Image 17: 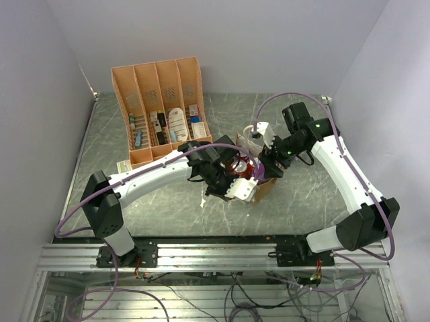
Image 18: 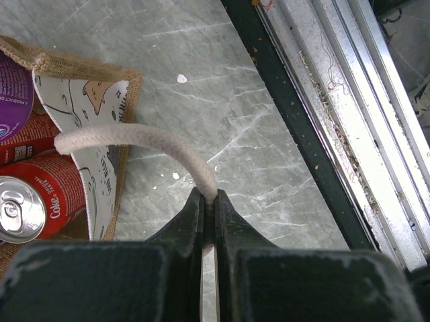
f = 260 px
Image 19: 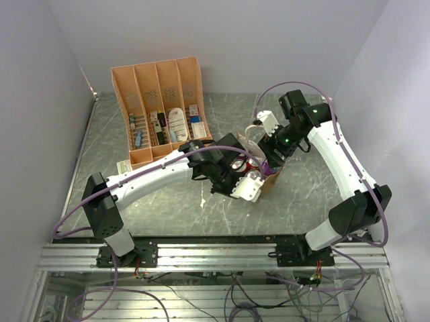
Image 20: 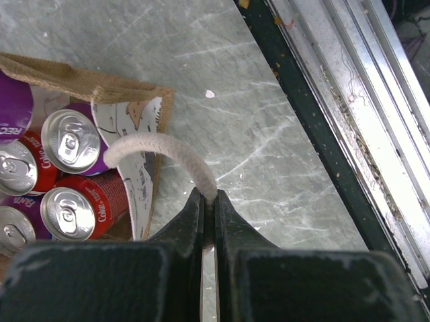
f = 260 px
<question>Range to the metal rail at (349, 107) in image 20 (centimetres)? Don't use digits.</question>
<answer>twenty-eight centimetres</answer>
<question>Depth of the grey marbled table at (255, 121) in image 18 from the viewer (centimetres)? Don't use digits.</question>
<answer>twenty-eight centimetres</answer>
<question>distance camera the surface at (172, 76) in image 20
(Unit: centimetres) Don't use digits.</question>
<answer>thirty-one centimetres</answer>
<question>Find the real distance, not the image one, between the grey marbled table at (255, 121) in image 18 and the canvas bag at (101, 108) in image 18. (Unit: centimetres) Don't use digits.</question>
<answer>fifteen centimetres</answer>
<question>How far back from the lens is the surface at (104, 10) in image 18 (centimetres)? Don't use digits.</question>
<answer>twenty-seven centimetres</answer>
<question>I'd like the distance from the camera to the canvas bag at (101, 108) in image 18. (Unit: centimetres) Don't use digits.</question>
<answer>twenty-three centimetres</answer>
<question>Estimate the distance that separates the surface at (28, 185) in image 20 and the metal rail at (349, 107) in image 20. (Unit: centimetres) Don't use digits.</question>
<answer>thirty-three centimetres</answer>
